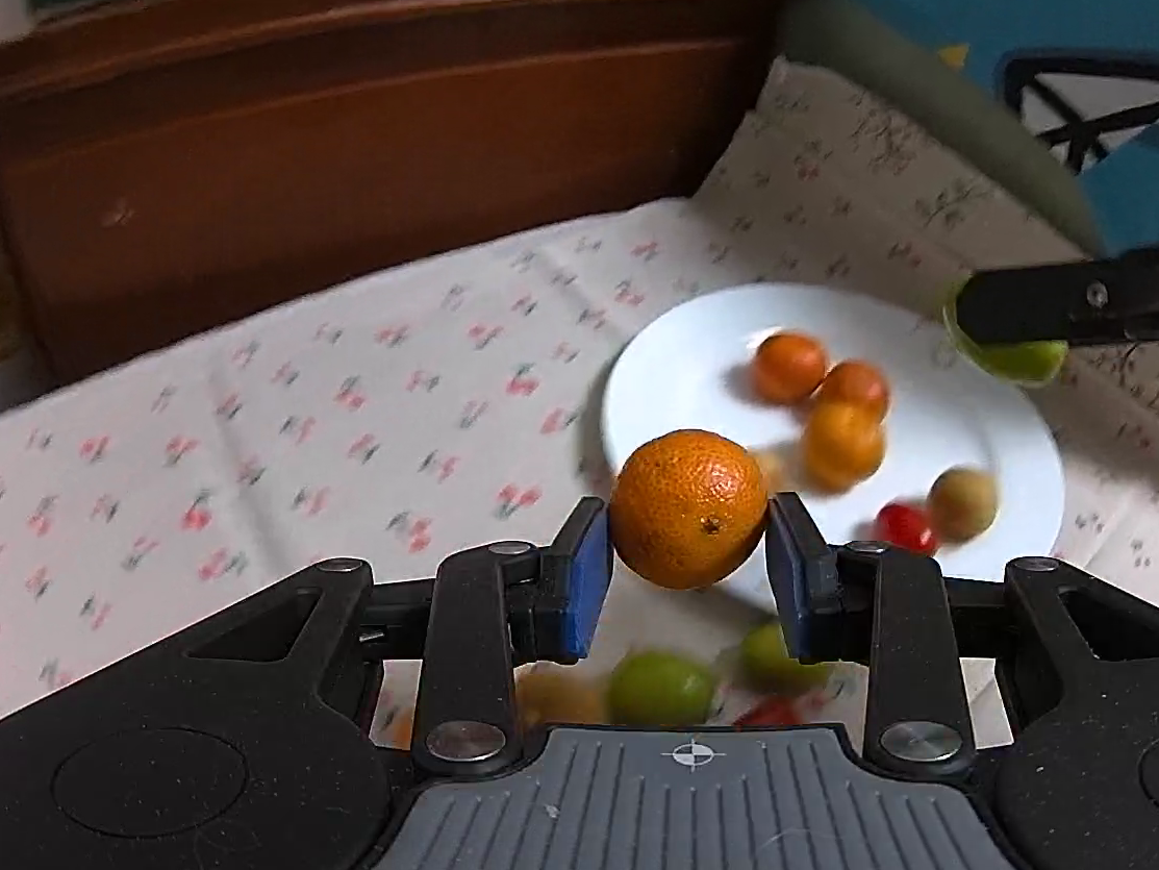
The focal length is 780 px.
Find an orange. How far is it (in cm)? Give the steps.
Position in the image: (689, 510)
Opposite edges: (671, 588), (704, 430)
Size in the image = √((704 - 671)² + (588 - 430)²) = 161 px
True size ≈ 3.2 cm
Depth = focal length × true size / size in the image = 780 × 3.2 / 161 = 15.5 cm
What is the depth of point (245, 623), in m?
0.077
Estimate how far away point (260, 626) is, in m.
0.078
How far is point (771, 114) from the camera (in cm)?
46.1
